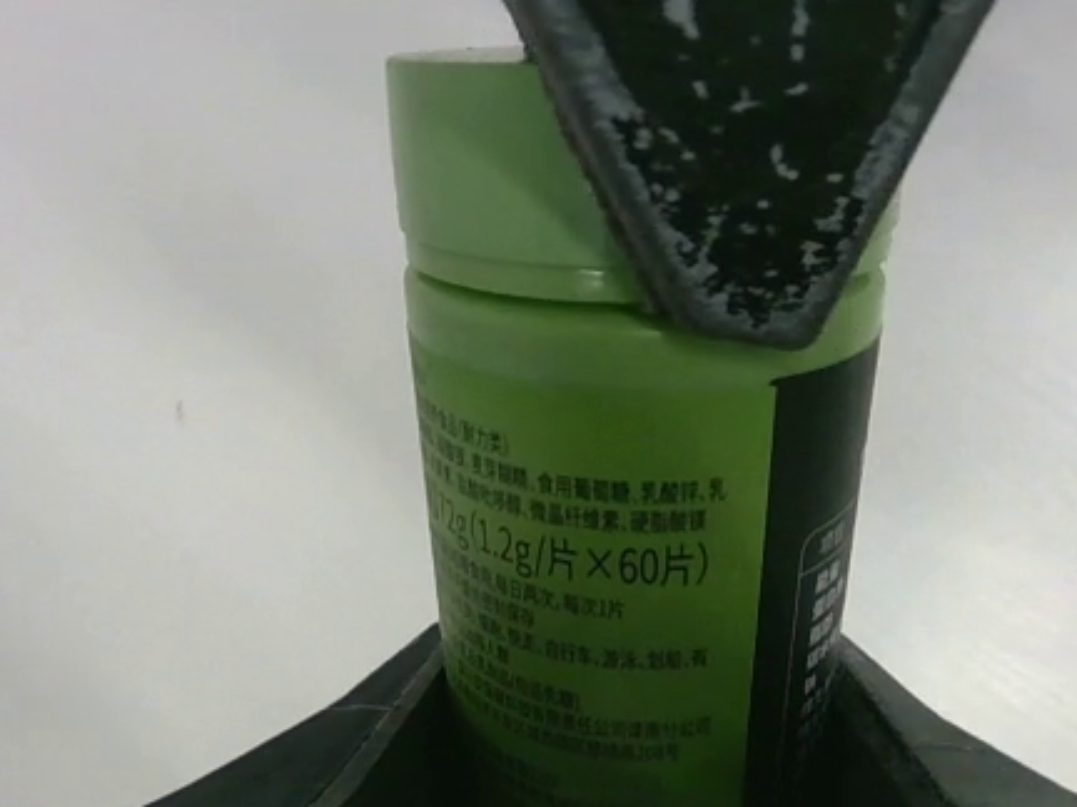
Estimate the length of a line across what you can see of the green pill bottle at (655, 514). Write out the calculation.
Real size ≈ 4.4 cm
Edge pixels: (432, 534), (856, 497)
Size in pixels = sqrt((856 - 432)^2 + (534 - 497)^2) = 426 px
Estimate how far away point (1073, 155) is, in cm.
24.0
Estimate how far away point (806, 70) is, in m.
0.07
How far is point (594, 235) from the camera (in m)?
0.08
